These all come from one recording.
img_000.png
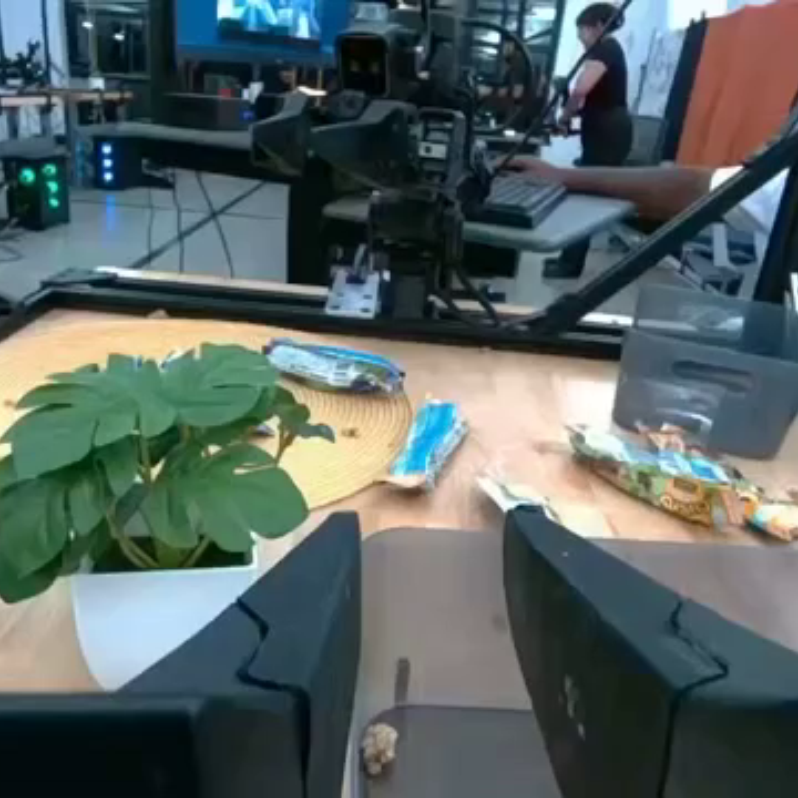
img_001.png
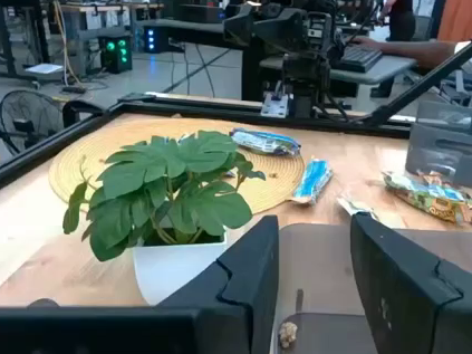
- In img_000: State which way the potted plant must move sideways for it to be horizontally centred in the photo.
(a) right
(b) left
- (a) right
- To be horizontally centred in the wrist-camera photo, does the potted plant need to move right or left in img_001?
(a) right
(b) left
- (a) right
